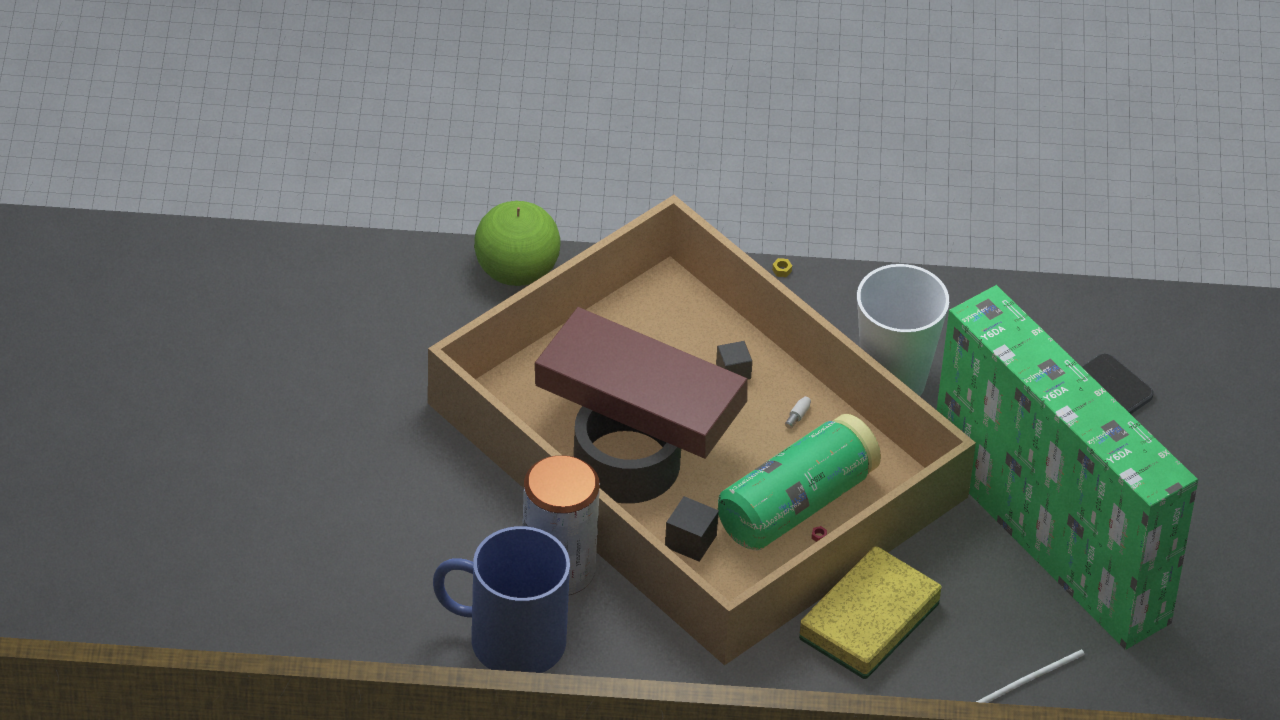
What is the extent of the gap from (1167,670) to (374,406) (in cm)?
76.1

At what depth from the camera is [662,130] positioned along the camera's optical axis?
5849 mm

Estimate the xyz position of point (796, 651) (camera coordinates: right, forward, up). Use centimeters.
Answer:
(13.7, 445.6, -25.6)

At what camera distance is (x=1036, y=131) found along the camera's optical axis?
5872mm

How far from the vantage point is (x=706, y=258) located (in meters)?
4.715

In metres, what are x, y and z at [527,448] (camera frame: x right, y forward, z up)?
(-0.100, 4.525, -0.079)

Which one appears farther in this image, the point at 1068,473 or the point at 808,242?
the point at 808,242

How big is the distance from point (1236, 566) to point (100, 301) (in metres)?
1.072

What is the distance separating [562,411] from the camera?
15.187ft

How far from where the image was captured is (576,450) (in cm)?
455.6

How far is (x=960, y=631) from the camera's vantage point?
176.31 inches

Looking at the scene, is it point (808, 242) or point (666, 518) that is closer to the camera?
point (666, 518)

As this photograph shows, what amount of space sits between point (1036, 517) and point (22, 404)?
925 mm

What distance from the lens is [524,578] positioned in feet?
14.596

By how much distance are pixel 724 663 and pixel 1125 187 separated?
153.0cm

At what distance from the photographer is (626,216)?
5.755m

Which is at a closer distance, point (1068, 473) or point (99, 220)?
point (1068, 473)

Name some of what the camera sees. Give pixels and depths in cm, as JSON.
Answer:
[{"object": "jar", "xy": [798, 482], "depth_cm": 450.6}, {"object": "can", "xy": [566, 511], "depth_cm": 439.7}]
